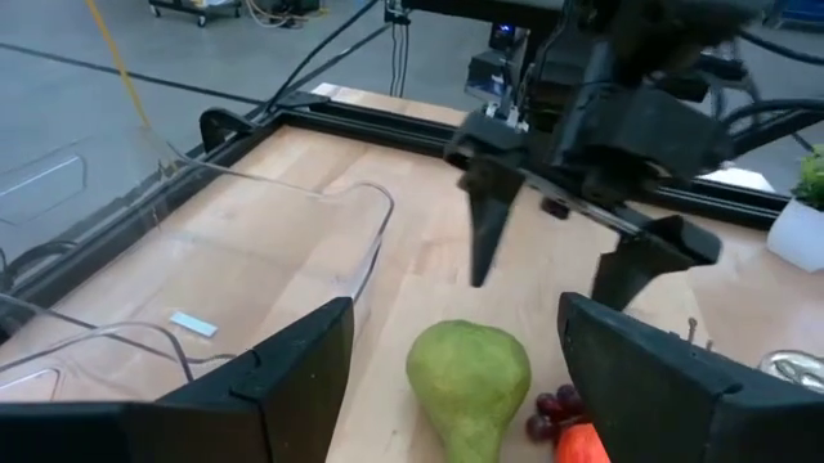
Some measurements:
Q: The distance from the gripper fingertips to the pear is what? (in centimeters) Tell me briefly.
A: 15.3 centimeters away.
